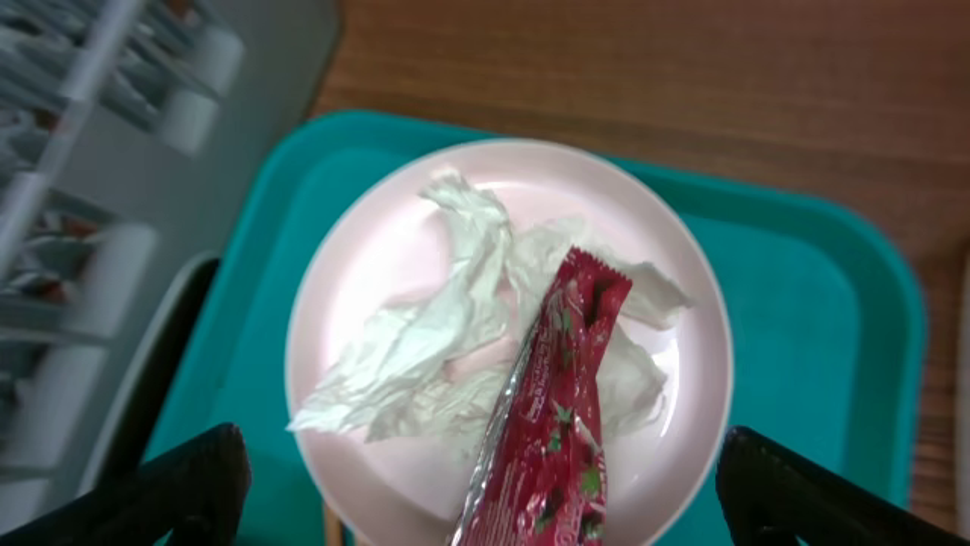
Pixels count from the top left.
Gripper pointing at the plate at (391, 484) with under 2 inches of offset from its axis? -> No.
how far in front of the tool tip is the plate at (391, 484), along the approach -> 81 millimeters.
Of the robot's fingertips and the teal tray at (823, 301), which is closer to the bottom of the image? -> The robot's fingertips.
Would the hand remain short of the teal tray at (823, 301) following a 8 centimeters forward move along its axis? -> Yes.
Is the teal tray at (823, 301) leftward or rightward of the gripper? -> Right.
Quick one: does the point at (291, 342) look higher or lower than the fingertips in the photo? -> Higher.
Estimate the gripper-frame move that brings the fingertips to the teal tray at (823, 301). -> Right: 146 millimeters, down: 27 millimeters and forward: 114 millimeters.
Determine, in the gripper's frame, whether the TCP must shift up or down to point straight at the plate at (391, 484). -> Down.
